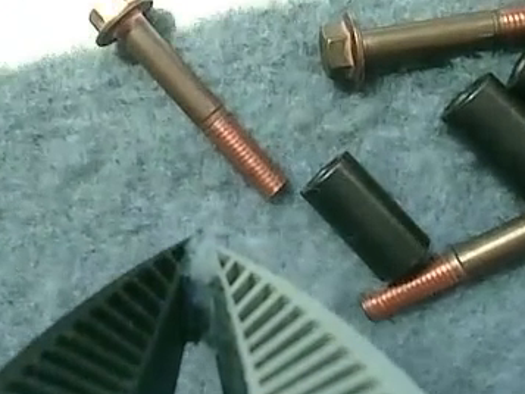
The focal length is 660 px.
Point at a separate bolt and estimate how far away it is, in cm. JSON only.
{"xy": [186, 108], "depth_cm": 19.0}
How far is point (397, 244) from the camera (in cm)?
17.7
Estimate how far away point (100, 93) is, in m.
0.20
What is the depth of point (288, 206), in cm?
19.5
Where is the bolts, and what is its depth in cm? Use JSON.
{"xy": [458, 36], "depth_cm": 18.1}
